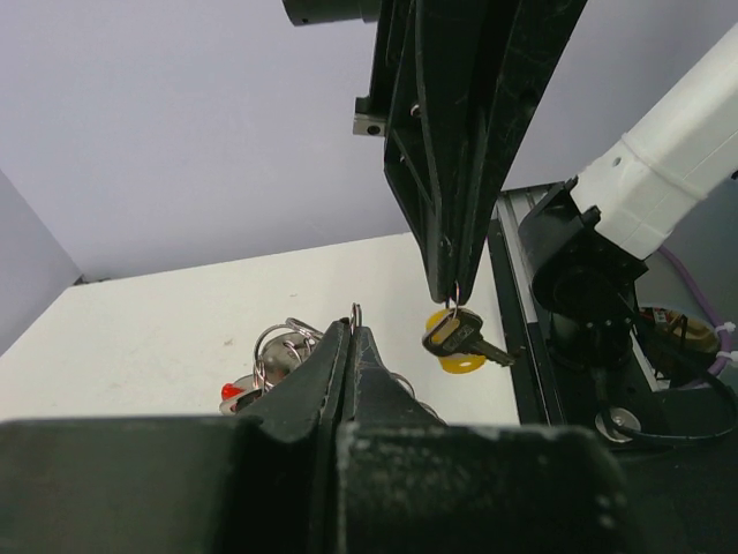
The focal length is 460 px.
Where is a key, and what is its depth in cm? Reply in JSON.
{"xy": [454, 335], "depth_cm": 18.6}
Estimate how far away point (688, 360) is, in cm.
37.4
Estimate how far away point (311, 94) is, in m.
0.59
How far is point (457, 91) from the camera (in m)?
0.16
